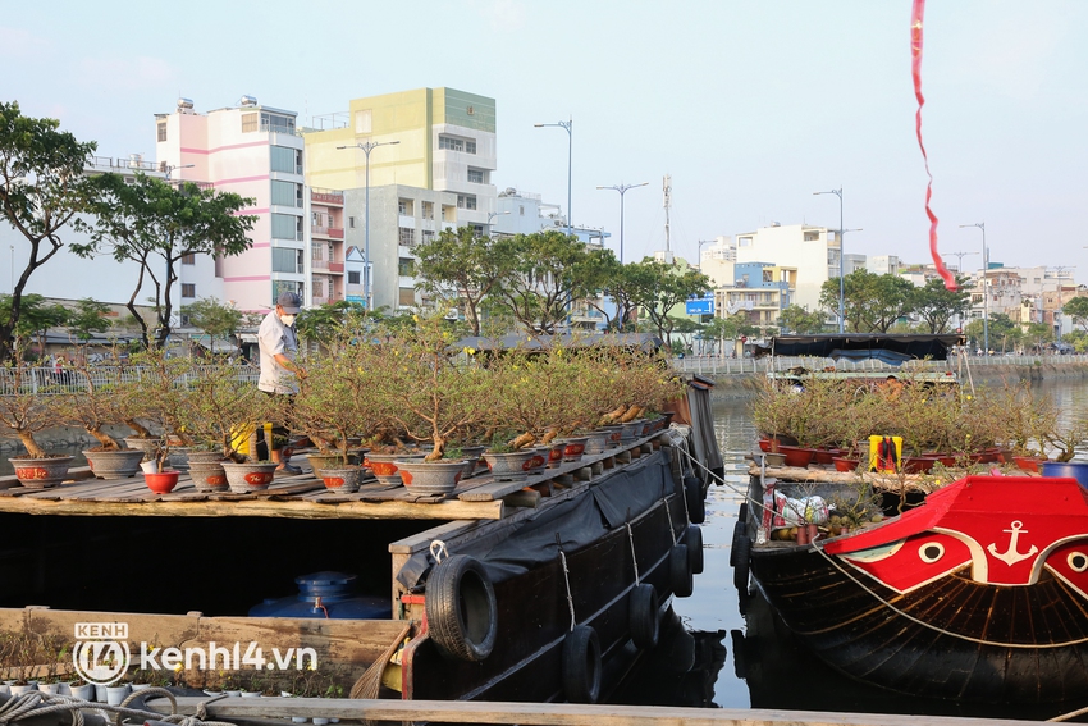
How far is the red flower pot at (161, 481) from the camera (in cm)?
700.4
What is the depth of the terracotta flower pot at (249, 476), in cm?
683.6
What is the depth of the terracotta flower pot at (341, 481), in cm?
693.4
